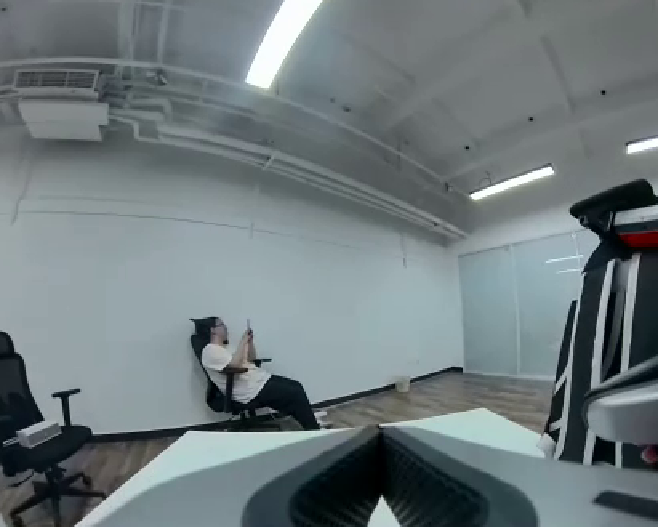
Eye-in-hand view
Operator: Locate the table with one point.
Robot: [239, 450]
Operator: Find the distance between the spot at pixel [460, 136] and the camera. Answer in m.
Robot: 3.00
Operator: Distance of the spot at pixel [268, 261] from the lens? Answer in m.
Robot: 2.64
